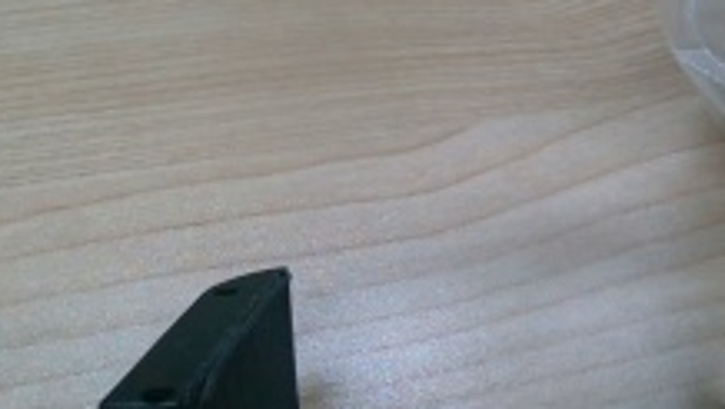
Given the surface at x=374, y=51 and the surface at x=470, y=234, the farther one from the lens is the surface at x=374, y=51.
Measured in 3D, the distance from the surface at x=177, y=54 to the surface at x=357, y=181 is 4.9 cm.
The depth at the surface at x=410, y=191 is 12.7 cm.
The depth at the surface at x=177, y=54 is 15.2 cm.
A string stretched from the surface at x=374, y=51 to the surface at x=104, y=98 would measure 5.2 cm.
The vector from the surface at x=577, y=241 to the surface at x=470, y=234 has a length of 1.8 cm.
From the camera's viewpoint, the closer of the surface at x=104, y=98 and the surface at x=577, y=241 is the surface at x=577, y=241.
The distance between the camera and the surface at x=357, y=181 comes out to 13.0 cm.
